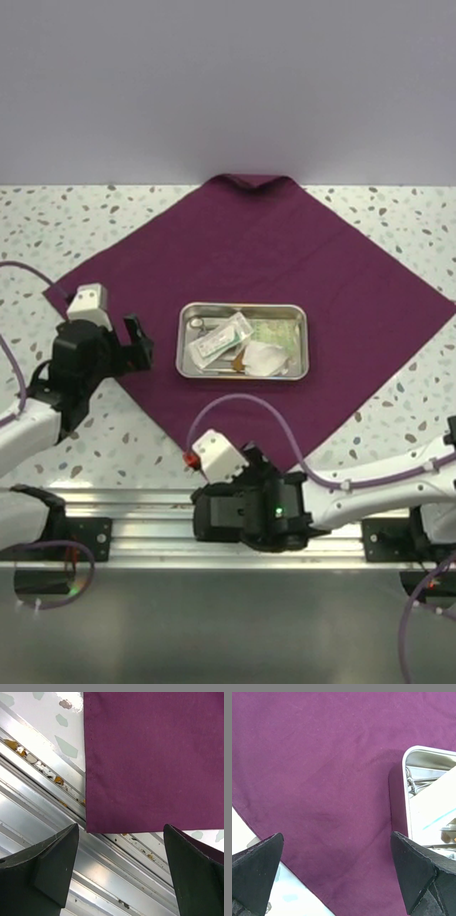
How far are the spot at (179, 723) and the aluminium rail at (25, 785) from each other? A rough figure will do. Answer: 15 centimeters
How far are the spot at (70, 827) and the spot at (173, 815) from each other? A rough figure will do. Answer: 11 centimeters
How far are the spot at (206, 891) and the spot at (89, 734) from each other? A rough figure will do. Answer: 14 centimeters
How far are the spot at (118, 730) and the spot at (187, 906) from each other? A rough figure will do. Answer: 14 centimeters
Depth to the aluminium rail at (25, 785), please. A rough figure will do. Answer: 16 centimeters
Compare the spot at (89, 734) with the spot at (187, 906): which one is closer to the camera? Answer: the spot at (187, 906)
